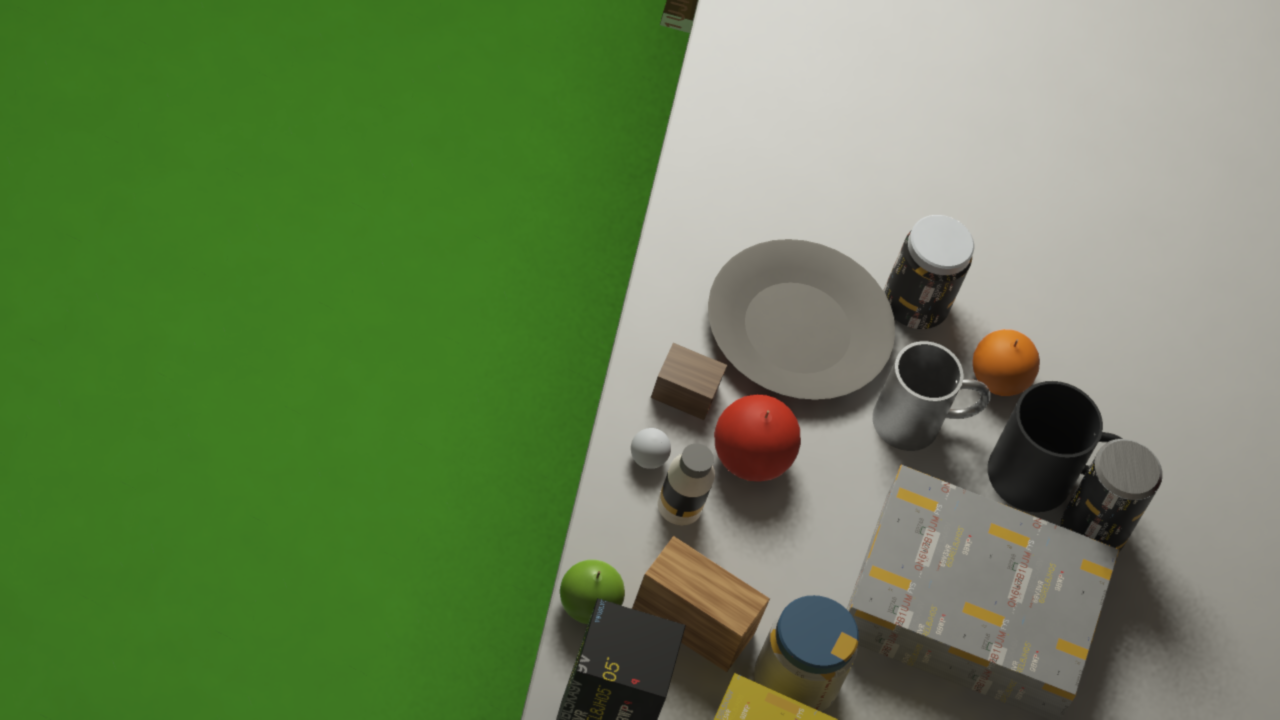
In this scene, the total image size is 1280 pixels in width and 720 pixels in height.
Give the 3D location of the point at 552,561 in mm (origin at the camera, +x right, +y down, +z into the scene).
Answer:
(-110, 253, 4234)

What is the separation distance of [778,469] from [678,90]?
18.94 inches

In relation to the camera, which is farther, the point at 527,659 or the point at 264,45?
the point at 264,45

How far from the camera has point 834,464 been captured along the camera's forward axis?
324.7 cm

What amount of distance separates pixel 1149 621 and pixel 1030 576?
5.73 inches

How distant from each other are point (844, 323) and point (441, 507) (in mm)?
1043

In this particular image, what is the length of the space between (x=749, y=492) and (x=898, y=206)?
1.280 feet

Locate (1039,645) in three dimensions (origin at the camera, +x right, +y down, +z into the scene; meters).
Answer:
(0.368, 0.263, 3.109)

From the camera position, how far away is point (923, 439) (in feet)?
10.683

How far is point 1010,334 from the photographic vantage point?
10.812 ft

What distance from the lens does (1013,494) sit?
3244 millimetres

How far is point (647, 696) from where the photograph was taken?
2860 mm

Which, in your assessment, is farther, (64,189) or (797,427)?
(64,189)

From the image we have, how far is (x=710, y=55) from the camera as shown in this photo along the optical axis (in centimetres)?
349.3

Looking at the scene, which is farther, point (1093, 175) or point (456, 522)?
point (456, 522)

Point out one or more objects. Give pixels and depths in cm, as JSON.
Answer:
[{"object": "jar", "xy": [809, 651], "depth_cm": 301.8}, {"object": "mug", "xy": [923, 396], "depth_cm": 319.5}]

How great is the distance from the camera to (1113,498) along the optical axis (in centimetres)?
314.8

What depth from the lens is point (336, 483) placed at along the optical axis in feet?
13.906
